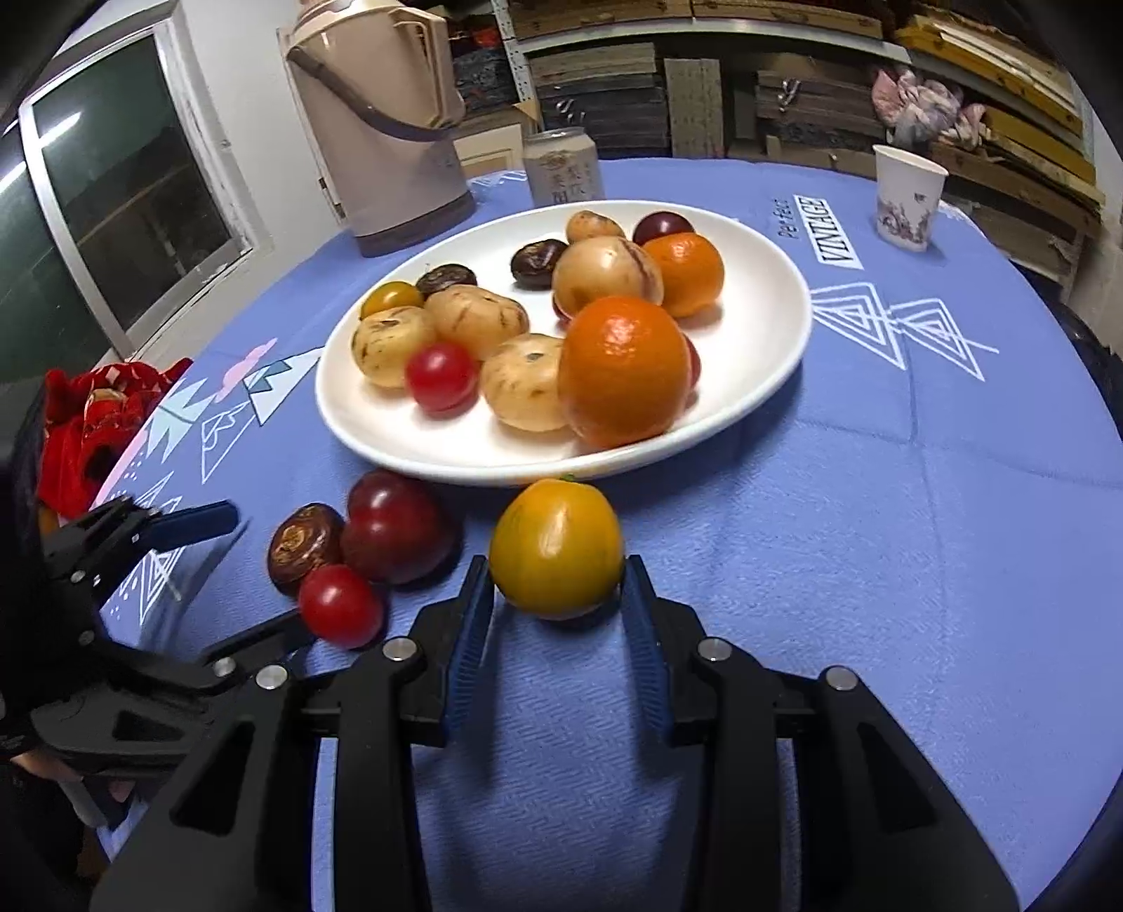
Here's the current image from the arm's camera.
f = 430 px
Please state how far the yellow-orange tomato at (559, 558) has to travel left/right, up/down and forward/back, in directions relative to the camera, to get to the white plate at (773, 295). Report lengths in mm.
Right: 108 mm, up: 107 mm, forward: 82 mm.

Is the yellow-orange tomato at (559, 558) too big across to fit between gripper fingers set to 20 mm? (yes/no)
Yes.

